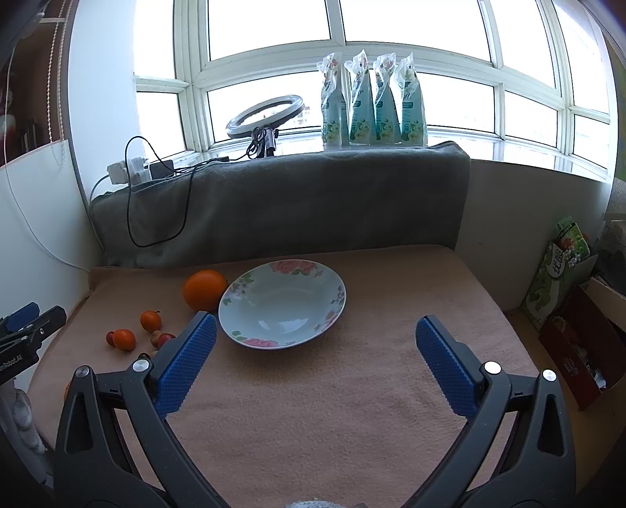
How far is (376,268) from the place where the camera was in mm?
395

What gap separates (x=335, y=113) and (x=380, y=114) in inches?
4.08

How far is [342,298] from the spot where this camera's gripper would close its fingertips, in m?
0.19

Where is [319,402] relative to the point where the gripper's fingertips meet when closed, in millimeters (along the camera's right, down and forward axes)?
(4, 124, 82)

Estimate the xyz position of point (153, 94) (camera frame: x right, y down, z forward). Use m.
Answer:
(-0.664, -0.627, 0.677)

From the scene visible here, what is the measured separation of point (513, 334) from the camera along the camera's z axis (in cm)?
22.6

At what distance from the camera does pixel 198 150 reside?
1028mm

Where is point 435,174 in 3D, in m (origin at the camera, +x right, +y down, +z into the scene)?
(0.202, -0.121, 0.354)

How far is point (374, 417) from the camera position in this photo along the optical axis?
0.19 metres

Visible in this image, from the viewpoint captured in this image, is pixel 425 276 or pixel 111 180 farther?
pixel 111 180

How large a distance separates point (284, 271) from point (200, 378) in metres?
0.21

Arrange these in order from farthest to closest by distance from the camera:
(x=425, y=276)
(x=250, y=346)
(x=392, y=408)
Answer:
(x=425, y=276) > (x=250, y=346) > (x=392, y=408)

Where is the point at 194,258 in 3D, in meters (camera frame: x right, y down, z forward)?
(-0.232, 0.023, 0.425)

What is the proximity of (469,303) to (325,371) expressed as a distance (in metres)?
0.23

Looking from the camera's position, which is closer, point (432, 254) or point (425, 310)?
point (425, 310)

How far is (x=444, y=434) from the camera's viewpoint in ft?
0.50

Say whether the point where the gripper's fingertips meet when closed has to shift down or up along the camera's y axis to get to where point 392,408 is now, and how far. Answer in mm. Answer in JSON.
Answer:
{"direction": "down", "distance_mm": 125}

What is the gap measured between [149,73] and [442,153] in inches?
43.20

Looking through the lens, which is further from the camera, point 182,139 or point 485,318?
point 182,139

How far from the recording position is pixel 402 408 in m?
0.19

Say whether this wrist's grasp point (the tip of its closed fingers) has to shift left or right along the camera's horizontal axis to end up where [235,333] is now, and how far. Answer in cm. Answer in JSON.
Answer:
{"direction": "left", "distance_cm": 10.1}

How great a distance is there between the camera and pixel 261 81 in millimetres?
938

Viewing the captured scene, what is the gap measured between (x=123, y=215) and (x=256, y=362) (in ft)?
1.40

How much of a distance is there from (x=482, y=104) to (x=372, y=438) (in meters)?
1.49

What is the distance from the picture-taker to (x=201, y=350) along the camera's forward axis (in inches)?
3.55

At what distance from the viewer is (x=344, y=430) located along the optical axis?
0.18 meters

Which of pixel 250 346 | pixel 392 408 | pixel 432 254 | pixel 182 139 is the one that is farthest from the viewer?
pixel 182 139
